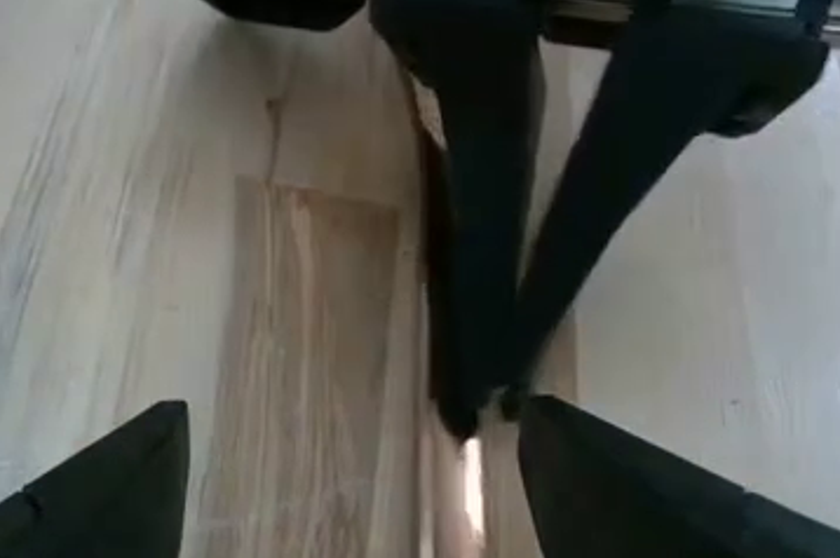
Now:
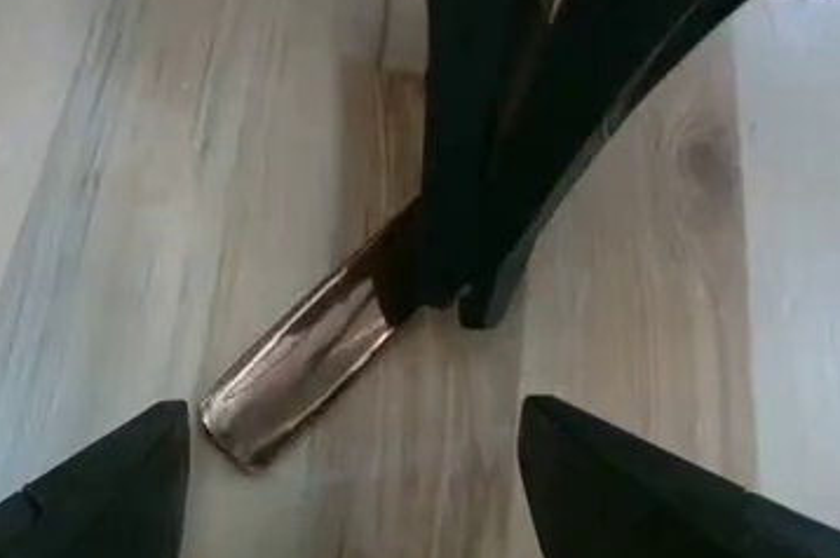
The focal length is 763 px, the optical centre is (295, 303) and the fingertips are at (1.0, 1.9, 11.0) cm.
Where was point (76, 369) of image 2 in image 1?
[7, 438]
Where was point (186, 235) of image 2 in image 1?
[102, 325]
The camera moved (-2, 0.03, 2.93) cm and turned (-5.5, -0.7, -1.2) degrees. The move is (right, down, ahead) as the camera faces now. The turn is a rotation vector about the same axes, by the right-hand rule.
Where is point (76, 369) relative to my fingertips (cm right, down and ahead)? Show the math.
Match in image 1: (7, 438)
Lens distortion: small
Without the rotation = (7, 438) rotated by (5.5, 0.7, 1.2) degrees = (19, 357)
Parallax in x = 19 - 76 = -57 px
Pixels from centre = 19 - 295 = -276 px
Depth = (focal length * move right - pixels from centre * move ahead) / parallax = (763 * (-2) - (-276) * 2.93) / (-57) = (-1526 - (-808.68)) / (-57) = -717.32 / (-57) = 12.6 cm
Right of the camera = (x - centre x) * depth / focal length = (76 - 295) * 12.6 / 763 = -3.6 cm
Down from the camera = (y - centre y) * depth / focal length = (369 - 303) * 12.6 / 763 = 1.1 cm
Offset = (right, down, depth) - fingertips = (-3.6, 1.1, 12.6) - (1.0, 1.9, 11.0) = (-4.6, -0.8, 1.6) cm
Between the fingers? no
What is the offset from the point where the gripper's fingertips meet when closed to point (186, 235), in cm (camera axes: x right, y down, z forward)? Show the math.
Match in image 1: (102, 325)
Lens distortion: small
Without the rotation = (102, 325) rotated by (5.5, 0.7, 1.2) degrees = (112, 248)
Parallax in x = 112 - 186 = -74 px
Pixels from centre = 112 - 295 = -183 px
Depth = (focal length * move right - pixels from centre * move ahead) / parallax = (763 * (-2) - (-183) * 2.93) / (-74) = (-1526 - (-536.19)) / (-74) = -989.81 / (-74) = 13.4 cm
Right of the camera = (x - centre x) * depth / focal length = (186 - 295) * 13.4 / 763 = -1.9 cm
Down from the camera = (y - centre y) * depth / focal length = (235 - 303) * 13.4 / 763 = -1.2 cm
Offset = (right, down, depth) - fingertips = (-1.9, -1.2, 13.4) - (1.0, 1.9, 11.0) = (-2.9, -3.1, 2.4) cm
Between the fingers? no
